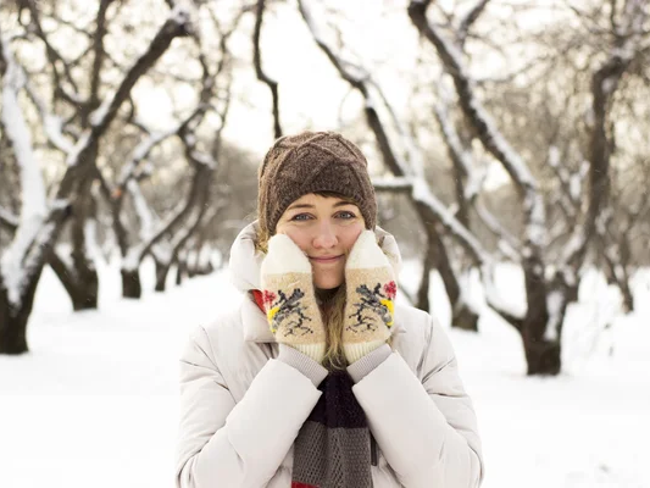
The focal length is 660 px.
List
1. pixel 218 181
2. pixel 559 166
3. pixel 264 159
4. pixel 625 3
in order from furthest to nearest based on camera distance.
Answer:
pixel 218 181 → pixel 559 166 → pixel 625 3 → pixel 264 159

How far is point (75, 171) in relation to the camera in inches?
292

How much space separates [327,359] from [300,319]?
0.15 meters

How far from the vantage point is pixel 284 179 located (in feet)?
5.69

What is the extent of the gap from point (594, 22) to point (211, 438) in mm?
6466

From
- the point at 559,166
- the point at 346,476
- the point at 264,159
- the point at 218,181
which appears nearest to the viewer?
the point at 346,476

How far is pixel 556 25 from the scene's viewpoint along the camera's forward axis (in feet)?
24.3

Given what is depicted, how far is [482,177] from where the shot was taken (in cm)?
1263

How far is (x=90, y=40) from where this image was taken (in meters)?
10.1

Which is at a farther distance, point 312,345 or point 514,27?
point 514,27

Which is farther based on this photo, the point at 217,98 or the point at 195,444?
the point at 217,98

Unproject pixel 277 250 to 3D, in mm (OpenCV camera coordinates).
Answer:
(-120, 17, 1658)

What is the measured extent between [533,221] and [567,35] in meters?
2.26

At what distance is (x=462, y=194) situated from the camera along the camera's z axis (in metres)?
11.6

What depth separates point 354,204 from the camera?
1770mm

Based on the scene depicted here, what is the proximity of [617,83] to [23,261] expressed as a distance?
21.6ft

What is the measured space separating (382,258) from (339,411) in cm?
40

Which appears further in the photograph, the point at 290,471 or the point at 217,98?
the point at 217,98

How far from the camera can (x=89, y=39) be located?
32.7 ft

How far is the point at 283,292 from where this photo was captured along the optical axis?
1607 millimetres

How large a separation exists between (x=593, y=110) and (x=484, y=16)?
2259 mm

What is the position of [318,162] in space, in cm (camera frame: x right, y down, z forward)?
(-2, -21, 171)

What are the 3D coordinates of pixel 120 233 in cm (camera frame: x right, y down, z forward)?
(-547, -28, 1748)
